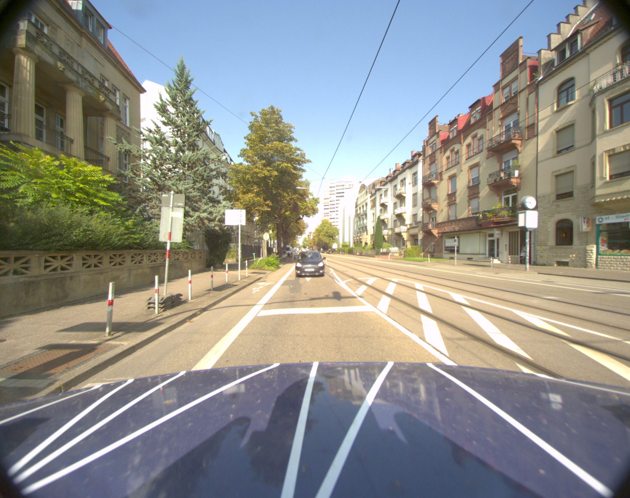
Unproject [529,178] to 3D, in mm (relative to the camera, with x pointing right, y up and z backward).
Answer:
(18282, 6281, -18985)

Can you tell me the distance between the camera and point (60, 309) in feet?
18.4

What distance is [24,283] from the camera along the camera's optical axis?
4.94 m

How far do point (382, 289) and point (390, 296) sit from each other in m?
1.41

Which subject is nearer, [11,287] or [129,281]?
[11,287]

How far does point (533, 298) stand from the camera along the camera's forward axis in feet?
24.1

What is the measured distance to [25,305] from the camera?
492cm

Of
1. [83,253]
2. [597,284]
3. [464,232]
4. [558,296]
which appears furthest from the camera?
[464,232]

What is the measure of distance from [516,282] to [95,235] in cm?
1808

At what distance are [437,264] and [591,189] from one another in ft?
37.3

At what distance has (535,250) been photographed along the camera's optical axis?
18.5m

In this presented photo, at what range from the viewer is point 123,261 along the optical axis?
7.78 meters

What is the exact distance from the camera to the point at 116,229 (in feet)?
24.4

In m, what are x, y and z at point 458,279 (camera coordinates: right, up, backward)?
(7.88, -1.53, -12.25)

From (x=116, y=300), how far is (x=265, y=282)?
601 cm

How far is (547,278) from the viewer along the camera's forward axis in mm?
13155

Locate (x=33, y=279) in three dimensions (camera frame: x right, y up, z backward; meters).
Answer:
(-6.51, -0.65, -5.09)

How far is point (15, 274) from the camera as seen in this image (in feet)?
15.7

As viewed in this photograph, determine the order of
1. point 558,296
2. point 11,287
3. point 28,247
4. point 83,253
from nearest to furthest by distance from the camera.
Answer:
point 11,287, point 28,247, point 83,253, point 558,296

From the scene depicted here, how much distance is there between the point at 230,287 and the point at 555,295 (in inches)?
491

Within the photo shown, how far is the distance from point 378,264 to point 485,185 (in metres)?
14.2

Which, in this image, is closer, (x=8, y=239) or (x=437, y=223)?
(x=8, y=239)

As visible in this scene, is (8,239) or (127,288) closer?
(8,239)
